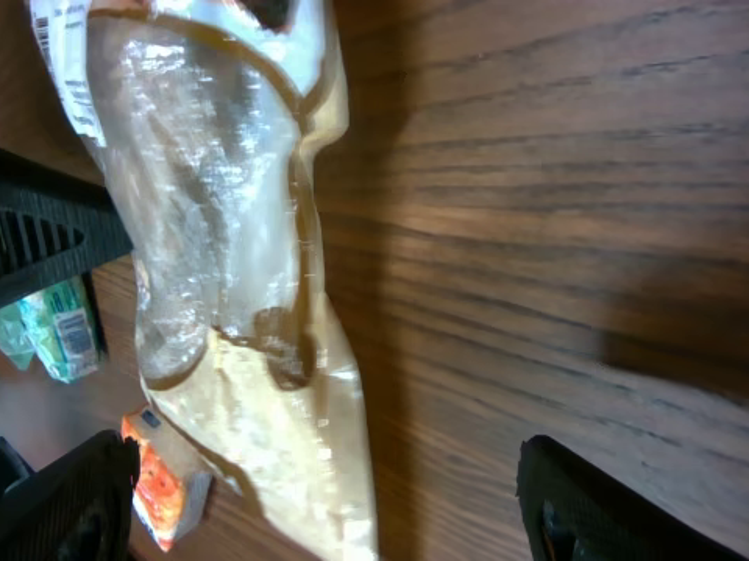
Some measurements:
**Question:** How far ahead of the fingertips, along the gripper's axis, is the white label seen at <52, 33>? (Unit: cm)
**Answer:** It's 7.4 cm.

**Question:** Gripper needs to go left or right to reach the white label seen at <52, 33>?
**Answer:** Should be left.

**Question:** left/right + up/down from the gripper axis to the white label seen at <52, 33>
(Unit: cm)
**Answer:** It's 7.5 cm left and 7.5 cm up.

